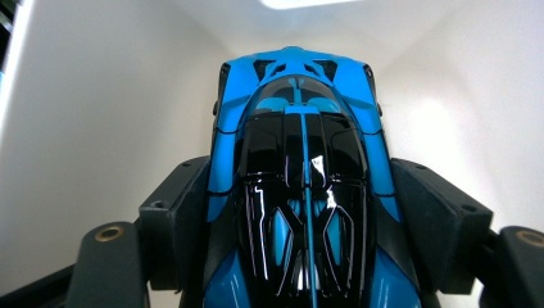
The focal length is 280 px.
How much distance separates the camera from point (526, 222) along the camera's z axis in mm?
170

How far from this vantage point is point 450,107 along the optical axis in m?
0.199

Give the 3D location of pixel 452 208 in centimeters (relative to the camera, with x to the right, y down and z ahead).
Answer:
(4.3, 1.3, 6.7)

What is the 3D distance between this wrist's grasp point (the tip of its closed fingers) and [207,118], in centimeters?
11.8

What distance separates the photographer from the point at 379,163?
91 millimetres

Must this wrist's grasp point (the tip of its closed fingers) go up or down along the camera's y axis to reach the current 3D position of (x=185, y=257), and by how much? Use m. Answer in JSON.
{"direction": "down", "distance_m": 0.020}

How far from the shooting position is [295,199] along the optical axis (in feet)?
0.258

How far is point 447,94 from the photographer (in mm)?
198

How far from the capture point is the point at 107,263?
0.054 metres

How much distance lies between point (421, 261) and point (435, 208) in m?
0.017

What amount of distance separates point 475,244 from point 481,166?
0.154 meters

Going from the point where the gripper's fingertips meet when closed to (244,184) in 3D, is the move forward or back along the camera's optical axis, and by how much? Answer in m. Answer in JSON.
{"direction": "back", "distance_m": 0.031}

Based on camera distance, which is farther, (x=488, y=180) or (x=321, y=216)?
(x=488, y=180)

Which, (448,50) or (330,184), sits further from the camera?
(448,50)

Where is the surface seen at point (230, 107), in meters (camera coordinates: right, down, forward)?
(-0.015, -0.017, 0.099)

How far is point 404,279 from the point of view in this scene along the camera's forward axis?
0.073m

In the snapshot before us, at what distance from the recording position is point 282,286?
0.234ft

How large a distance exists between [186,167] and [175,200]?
2.0 cm

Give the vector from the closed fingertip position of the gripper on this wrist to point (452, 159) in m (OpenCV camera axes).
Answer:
(0.115, -0.002, 0.078)

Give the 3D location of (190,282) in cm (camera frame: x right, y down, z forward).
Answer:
(-2.2, 3.4, 7.4)

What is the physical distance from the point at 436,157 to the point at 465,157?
0.060 ft

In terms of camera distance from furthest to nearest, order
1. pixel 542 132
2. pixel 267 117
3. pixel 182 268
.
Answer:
pixel 542 132 > pixel 267 117 > pixel 182 268

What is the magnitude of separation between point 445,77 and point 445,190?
0.150 meters

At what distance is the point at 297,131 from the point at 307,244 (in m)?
0.034

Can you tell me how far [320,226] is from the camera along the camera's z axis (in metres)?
0.076

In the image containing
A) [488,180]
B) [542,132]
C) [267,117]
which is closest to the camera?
[267,117]

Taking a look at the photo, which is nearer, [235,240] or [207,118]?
[235,240]
